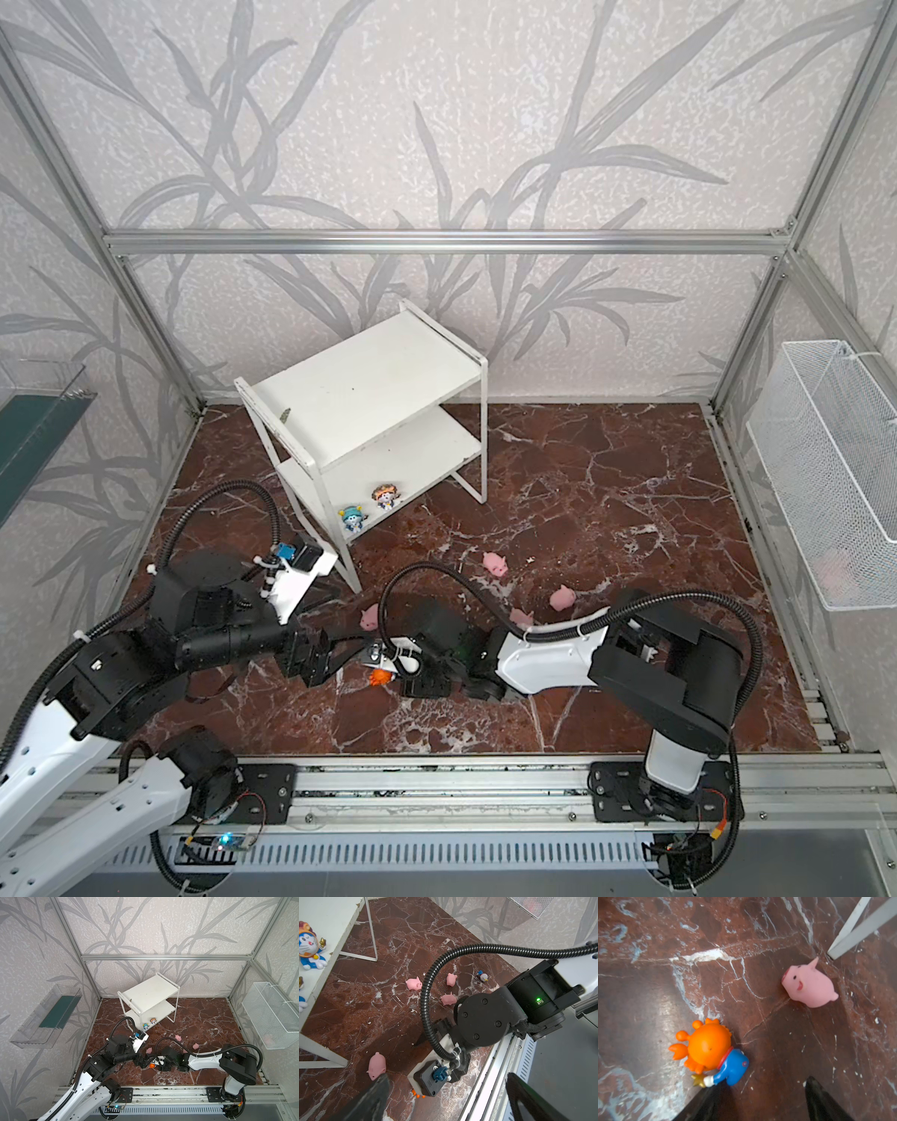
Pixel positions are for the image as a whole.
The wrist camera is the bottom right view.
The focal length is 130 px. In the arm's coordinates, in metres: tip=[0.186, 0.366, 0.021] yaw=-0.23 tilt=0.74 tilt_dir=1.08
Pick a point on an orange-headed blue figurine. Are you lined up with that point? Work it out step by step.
Orange-headed blue figurine: at (710, 1050)
Going straight down, the gripper lands at: (756, 1077)
Error right in the image ≈ -0.035 m
Error up in the image ≈ 0.023 m
Image right, in the arm's axes = (cos(yaw), sin(yaw)) = (cos(-0.23), sin(-0.23)) = (0.974, -0.228)
Image up, in the arm's axes = (-sin(yaw), cos(yaw)) = (0.228, 0.974)
Move = error right * image right + error up * image up = -0.035 * (0.974, -0.228) + 0.023 * (0.228, 0.974) = (-0.029, 0.030) m
New position = tip + move = (0.186, 0.366) + (-0.029, 0.030) = (0.157, 0.396) m
Length of the move = sqrt((-0.029)^2 + 0.030^2) = 0.042 m
Lined up (within 0.02 m)? 0.042 >= 0.02, so no
